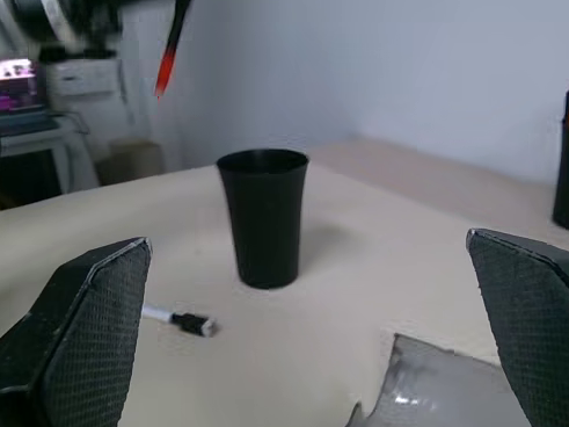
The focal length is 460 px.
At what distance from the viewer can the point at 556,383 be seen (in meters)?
0.072

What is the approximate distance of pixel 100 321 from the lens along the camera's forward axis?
71mm

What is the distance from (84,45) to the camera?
32.1 cm

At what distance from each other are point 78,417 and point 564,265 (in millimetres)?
78

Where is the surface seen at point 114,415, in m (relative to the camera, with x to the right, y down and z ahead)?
(-0.029, 0.034, 0.075)

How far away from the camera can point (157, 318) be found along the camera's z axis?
384 mm

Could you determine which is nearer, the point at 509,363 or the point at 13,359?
the point at 13,359

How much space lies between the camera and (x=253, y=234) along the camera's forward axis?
0.397 metres

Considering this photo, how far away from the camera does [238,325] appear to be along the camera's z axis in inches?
14.70

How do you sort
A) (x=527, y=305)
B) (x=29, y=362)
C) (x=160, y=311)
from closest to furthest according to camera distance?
(x=29, y=362), (x=527, y=305), (x=160, y=311)

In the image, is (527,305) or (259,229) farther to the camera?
(259,229)

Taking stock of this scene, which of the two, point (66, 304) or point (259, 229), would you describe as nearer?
point (66, 304)

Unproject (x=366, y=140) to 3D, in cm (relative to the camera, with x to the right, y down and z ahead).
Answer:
(15.9, -14.0, 90.0)

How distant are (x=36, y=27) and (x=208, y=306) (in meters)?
0.251

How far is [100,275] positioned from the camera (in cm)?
7.2

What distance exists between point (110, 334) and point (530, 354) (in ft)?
0.235

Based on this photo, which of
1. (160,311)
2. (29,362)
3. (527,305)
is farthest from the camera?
(160,311)

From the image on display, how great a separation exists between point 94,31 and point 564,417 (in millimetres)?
347

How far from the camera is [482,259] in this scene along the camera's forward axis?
0.320 feet

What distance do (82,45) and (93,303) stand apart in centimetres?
30.6

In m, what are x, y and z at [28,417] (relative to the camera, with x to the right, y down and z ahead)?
(-0.032, 0.026, 0.055)

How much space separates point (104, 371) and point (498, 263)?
0.075 m

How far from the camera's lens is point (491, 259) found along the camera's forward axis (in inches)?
3.67
